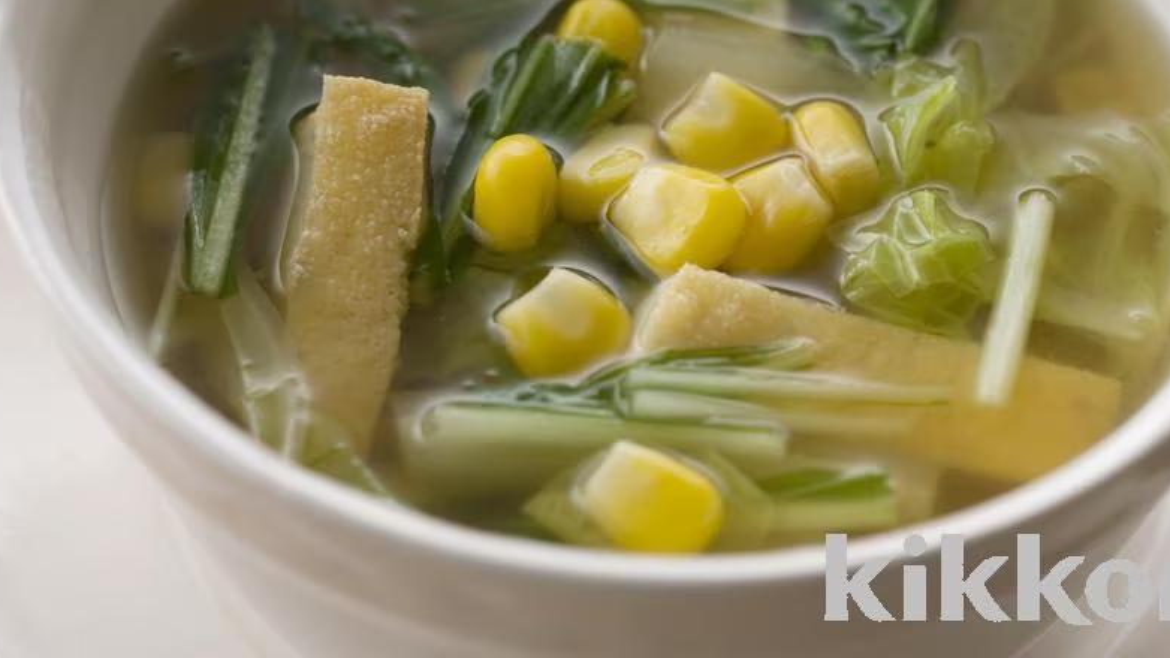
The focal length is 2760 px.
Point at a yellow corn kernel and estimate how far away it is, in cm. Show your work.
Position in the image: (651, 501)
Opposite edges: (582, 479), (723, 524)
Apparent size = √((723 − 582)² + (524 − 479)²) = 148 px
Physical size ≈ 1.2 cm
Distance = focal length × physical size / apparent size = 2760 × 1.2 / 148 = 22.4 cm
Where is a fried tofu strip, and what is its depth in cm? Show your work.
Position in the image: (896, 358)
Opposite edges: (654, 295), (1100, 435)
Apparent size = √((1100 − 654)² + (435 − 295)²) = 467 px
Physical size ≈ 3.9 cm
Distance = focal length × physical size / apparent size = 2760 × 3.9 / 467 = 23.0 cm
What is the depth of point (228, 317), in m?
0.232
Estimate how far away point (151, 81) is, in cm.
24.6
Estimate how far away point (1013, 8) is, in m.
0.264
